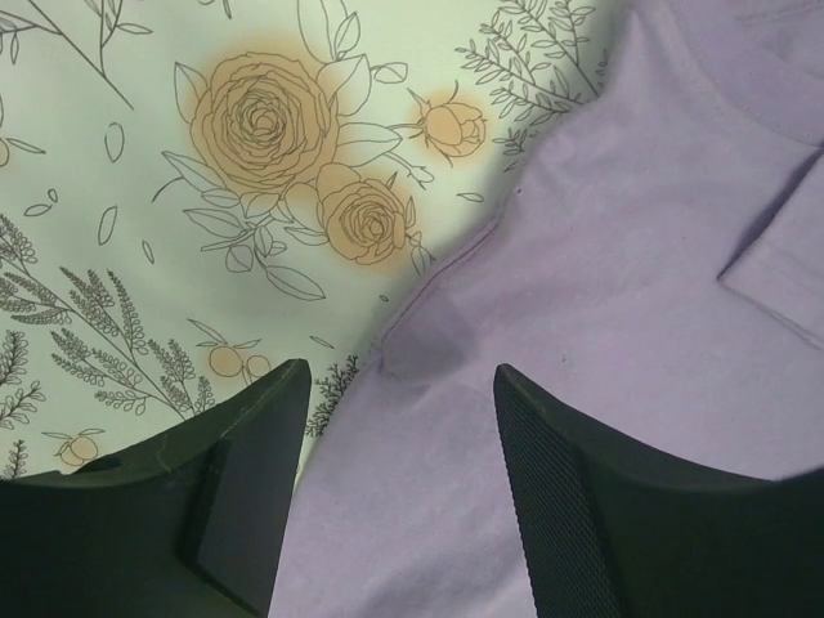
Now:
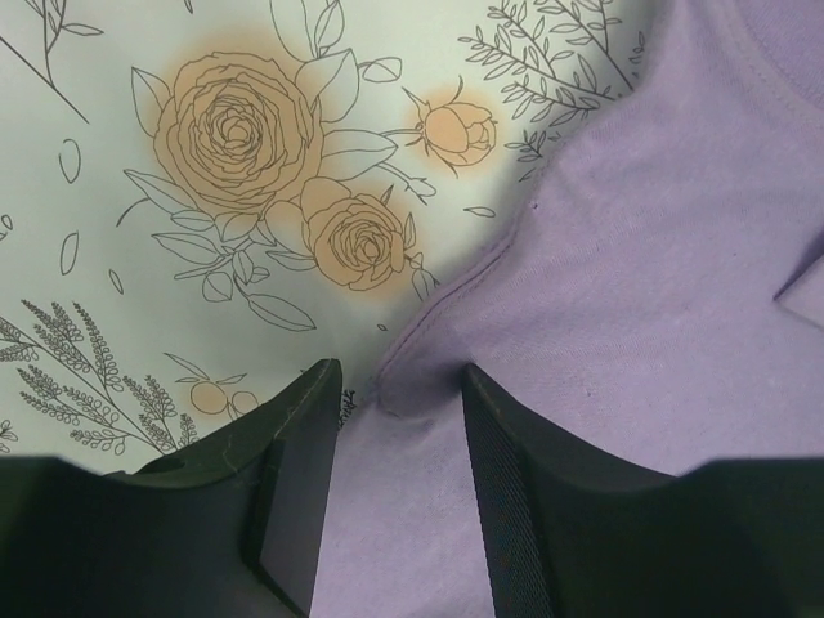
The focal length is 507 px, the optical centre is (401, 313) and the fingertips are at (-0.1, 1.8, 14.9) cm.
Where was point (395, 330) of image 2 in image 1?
[396, 301]
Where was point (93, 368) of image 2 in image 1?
[121, 332]
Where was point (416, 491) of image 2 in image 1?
[410, 450]
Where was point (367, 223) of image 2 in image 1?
[374, 204]
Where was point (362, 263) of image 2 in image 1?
[368, 240]
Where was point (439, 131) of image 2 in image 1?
[438, 127]
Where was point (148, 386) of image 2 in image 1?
[171, 350]
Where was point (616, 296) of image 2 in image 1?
[586, 273]
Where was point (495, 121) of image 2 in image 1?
[484, 119]
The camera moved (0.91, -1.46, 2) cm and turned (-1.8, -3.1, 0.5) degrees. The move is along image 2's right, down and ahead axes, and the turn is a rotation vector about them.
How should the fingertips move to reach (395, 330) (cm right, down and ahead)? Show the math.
In image 1: (396, 301)
Lens distortion: small
With the camera's turn undone = (396, 301) rotated by (1.8, 3.1, -0.5) degrees = (423, 285)
Disparity in y = 285 - 330 = -45 px
Pixels from centre = 285 - 313 = -28 px
Depth = (focal length * move down - pixels from centre * move ahead) / disparity = (507 * (-1.46) - (-28) * 2) / (-45) = (-740.22 - (-56)) / (-45) = -684.22 / (-45) = 15.2 cm
Right of the camera = (x - centre x) * depth / focal length = (395 - 401) * 15.2 / 507 = -0.2 cm
Down from the camera = (y - centre y) * depth / focal length = (330 - 313) * 15.2 / 507 = 0.5 cm
Offset = (right, down, depth) - fingertips = (-0.2, 0.5, 15.2) - (-0.1, 1.8, 14.9) = (-0.1, -1.3, 0.3) cm
Would the fingertips close on that exact spot? maybe
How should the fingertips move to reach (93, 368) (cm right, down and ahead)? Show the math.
In image 1: (121, 332)
Lens distortion: small
With the camera's turn undone = (121, 332) rotated by (1.8, 3.1, -0.5) degrees = (156, 318)
Disparity in x = 156 - 93 = 63 px
Pixels from centre = 156 - 401 = -245 px
Depth = (focal length * move right - pixels from centre * move ahead) / disparity = (507 * 0.91 - (-245) * 2) / 63 = (461.37 - (-490)) / 63 = 951.37 / 63 = 15.1 cm
Right of the camera = (x - centre x) * depth / focal length = (93 - 401) * 15.1 / 507 = -9.2 cm
Down from the camera = (y - centre y) * depth / focal length = (368 - 313) * 15.1 / 507 = 1.6 cm
Offset = (right, down, depth) - fingertips = (-9.2, 1.6, 15.1) - (-0.1, 1.8, 14.9) = (-9.1, -0.2, 0.2) cm
Would the fingertips close on that exact spot? no
